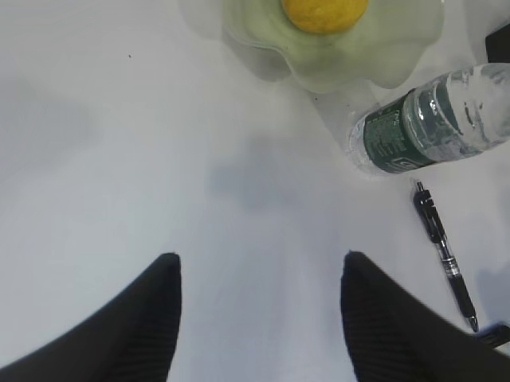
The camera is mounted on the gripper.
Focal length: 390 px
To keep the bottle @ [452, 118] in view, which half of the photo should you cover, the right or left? left
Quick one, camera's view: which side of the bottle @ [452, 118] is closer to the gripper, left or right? left
